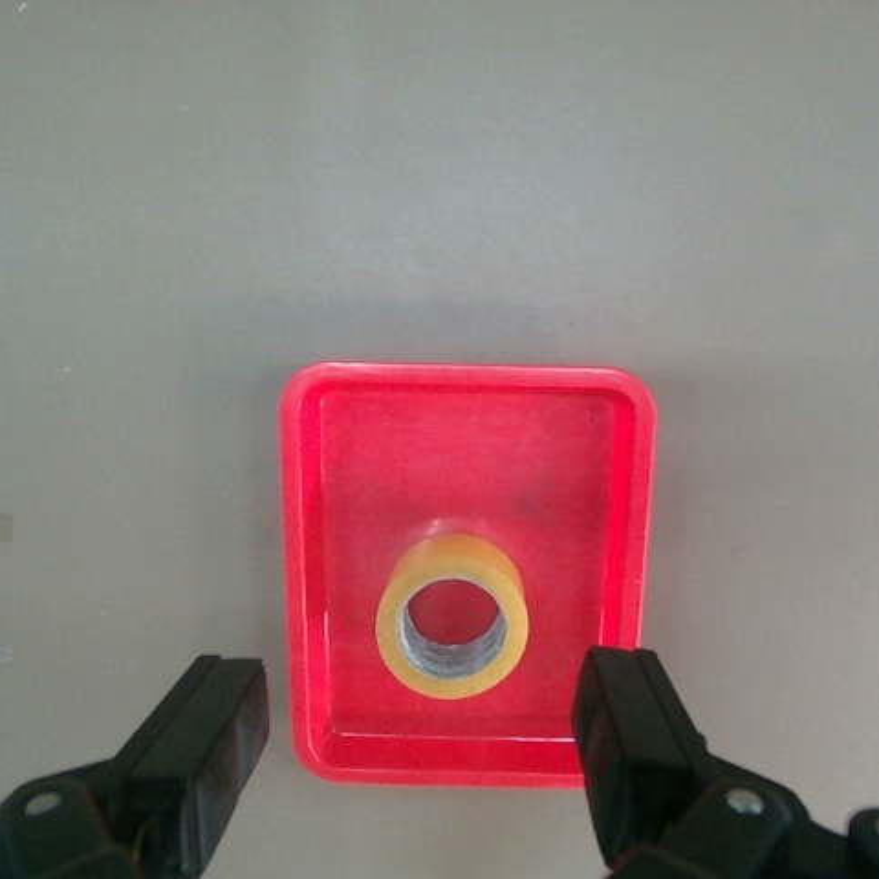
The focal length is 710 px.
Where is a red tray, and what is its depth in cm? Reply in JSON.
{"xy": [341, 552], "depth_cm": 54.9}
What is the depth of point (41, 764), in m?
0.593
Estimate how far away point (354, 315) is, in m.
0.514
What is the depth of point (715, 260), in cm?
50.2
